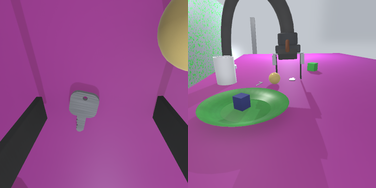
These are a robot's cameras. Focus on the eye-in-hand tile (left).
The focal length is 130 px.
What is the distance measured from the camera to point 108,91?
107mm

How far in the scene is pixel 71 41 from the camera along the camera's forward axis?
0.299 ft

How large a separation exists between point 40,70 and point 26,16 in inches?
1.42

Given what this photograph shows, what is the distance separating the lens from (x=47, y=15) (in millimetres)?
85

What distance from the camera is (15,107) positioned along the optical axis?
4.82 inches

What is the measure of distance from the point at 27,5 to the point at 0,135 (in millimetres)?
128

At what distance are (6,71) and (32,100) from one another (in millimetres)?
29

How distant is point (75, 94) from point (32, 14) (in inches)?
2.36

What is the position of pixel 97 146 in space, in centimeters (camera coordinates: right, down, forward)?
(0.4, 5.5, 13.8)

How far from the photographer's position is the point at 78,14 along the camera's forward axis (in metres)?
0.083

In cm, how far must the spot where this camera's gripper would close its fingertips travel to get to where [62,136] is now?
5.4

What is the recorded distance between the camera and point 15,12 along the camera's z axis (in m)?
0.086

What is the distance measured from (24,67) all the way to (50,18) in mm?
41

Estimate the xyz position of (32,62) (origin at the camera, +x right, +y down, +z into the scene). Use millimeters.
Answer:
(-46, -24, 100)

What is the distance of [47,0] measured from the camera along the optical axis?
8.1cm

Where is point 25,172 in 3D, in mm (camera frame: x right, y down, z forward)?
(-87, 100, 171)

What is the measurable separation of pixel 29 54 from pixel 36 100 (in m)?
0.034

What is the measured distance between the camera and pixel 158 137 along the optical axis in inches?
4.95

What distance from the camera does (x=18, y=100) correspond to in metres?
0.118
